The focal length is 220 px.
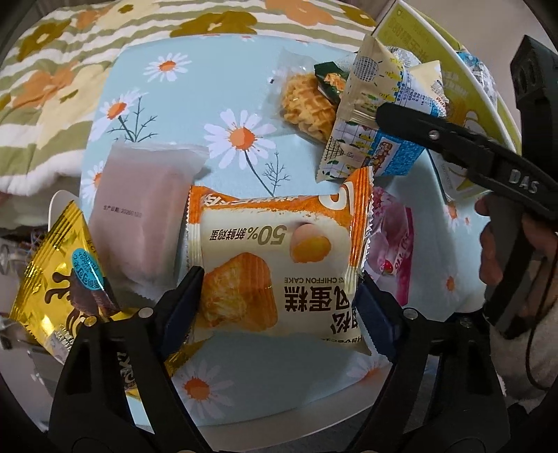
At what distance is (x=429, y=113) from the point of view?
106 mm

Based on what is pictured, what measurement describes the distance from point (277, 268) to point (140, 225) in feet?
0.257

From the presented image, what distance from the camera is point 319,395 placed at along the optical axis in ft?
0.413

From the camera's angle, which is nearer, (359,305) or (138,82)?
(359,305)

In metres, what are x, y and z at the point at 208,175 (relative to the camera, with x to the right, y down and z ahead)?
(-0.053, -0.029, 0.153)

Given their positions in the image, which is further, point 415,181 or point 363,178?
point 415,181

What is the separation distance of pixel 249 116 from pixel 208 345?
186 millimetres

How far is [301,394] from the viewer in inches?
4.88

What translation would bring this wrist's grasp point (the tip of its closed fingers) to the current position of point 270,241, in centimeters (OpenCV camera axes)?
(-0.4, -2.2, -3.5)

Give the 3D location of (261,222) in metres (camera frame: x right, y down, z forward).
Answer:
(-0.008, 0.004, 0.100)

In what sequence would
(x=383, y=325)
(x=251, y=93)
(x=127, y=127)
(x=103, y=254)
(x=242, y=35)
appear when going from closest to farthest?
(x=383, y=325)
(x=103, y=254)
(x=127, y=127)
(x=251, y=93)
(x=242, y=35)

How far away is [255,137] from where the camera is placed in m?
0.171

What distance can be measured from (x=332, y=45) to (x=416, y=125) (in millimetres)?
699

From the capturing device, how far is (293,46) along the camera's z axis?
0.222m

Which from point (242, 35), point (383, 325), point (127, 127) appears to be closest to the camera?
point (383, 325)

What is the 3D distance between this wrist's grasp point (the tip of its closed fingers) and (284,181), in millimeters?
72

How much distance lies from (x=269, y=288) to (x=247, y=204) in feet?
0.142

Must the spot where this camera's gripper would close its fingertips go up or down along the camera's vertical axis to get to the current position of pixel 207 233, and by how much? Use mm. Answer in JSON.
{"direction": "up", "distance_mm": 25}

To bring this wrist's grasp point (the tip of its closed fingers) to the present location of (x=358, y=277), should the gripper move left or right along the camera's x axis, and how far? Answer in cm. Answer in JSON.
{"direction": "right", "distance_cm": 3.7}

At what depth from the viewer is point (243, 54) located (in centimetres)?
19.5

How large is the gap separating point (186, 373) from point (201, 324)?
0.062 metres

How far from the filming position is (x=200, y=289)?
9.7 cm

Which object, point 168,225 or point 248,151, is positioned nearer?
point 168,225

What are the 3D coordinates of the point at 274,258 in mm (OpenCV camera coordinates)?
(-2, 20, 94)

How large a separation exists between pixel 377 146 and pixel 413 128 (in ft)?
0.151

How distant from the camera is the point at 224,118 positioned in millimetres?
168

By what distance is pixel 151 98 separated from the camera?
6.08 inches
